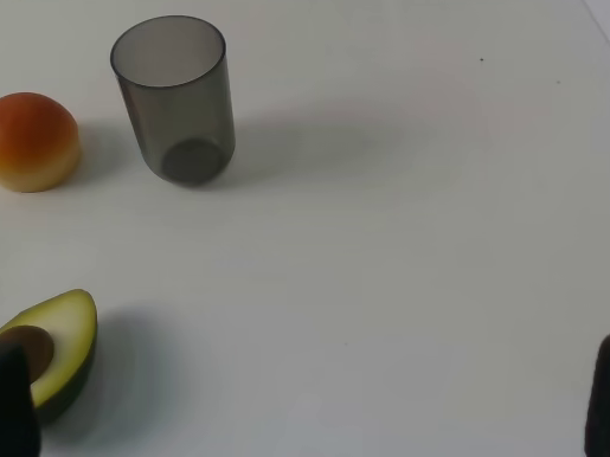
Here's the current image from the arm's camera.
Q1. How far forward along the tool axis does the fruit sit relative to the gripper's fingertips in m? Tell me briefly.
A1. About 0.331 m along the axis.

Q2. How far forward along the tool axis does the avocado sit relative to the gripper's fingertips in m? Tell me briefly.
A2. About 0.211 m along the axis.

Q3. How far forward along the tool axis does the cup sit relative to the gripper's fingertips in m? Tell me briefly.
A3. About 0.293 m along the axis.

